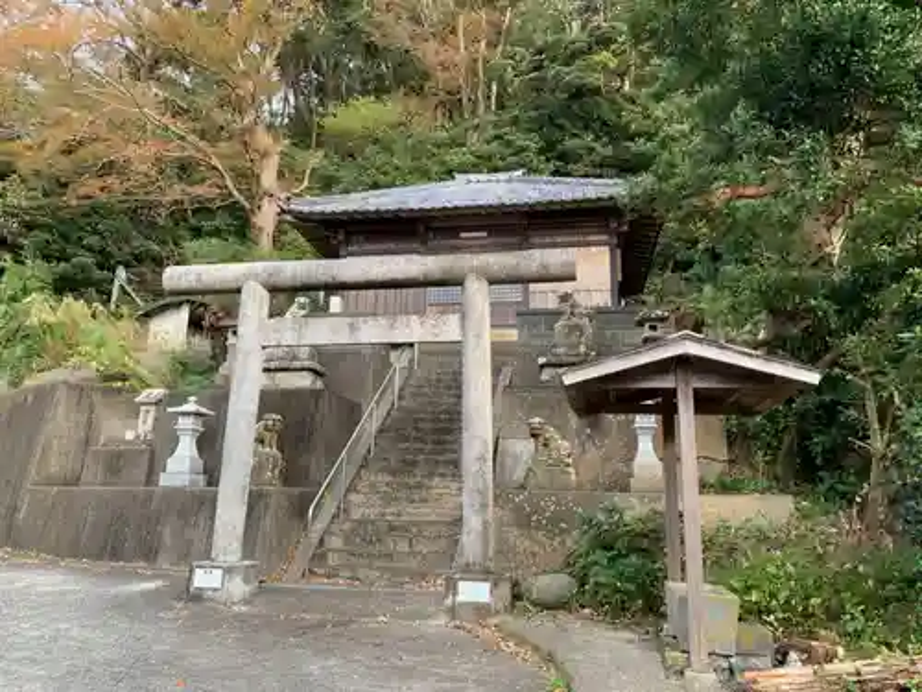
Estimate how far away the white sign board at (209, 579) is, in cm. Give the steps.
Edges: (191, 578), (223, 578)
True size: about 32.7 cm
Size in the image = 223 - 191 = 32 px
Focal length: about 740 px
Depth = focal length * true size / size in the image = 740 * 32.7 / 32 = 756.2 cm
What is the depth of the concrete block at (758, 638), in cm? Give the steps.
Edges: (736, 638), (774, 638)
True size: about 24.2 cm
Size in the image = 774 - 736 = 38 px
Depth = focal length * true size / size in the image = 740 * 24.2 / 38 = 471.3 cm
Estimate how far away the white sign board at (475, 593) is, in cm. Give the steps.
Edges: (455, 592), (491, 592)
True size: about 32.2 cm
Size in the image = 491 - 455 = 36 px
Depth = focal length * true size / size in the image = 740 * 32.2 / 36 = 661.9 cm
